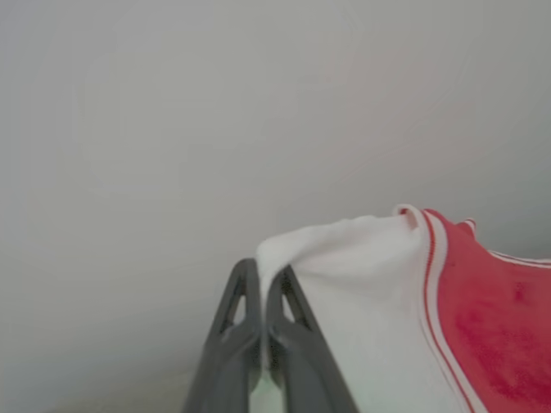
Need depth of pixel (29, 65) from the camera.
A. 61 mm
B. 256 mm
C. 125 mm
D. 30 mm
B
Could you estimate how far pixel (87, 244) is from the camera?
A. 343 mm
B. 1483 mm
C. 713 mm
A
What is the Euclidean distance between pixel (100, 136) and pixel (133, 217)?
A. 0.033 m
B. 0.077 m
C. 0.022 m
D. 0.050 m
B
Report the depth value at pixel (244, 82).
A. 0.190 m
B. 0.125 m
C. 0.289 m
C
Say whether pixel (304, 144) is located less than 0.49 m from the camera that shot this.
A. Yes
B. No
A
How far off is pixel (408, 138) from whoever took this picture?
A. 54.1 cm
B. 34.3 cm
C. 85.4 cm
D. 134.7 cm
B
